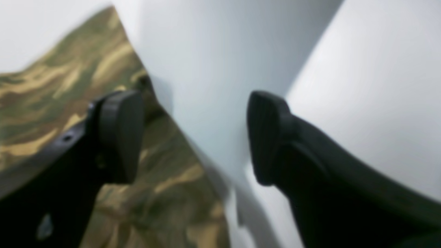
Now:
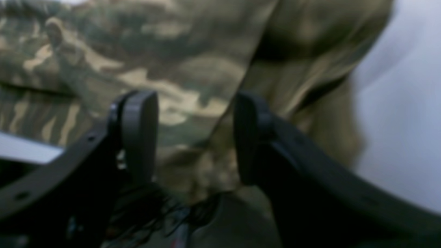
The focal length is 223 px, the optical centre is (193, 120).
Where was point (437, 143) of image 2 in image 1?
out of view
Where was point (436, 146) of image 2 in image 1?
out of view
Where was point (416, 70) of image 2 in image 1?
out of view
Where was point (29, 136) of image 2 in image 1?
out of view
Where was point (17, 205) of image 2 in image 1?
on the gripper
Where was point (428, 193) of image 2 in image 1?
out of view
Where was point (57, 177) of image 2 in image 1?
on the gripper
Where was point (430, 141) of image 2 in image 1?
out of view
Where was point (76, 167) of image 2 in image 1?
on the gripper
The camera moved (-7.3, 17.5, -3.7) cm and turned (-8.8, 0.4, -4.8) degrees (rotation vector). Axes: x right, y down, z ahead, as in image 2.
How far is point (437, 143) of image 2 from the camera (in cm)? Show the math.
Match in image 1: out of view, so can't triangulate
Depth ≈ 16.1 cm
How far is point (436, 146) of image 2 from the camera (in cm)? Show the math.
Match in image 1: out of view, so can't triangulate
Depth ≈ 16.1 cm
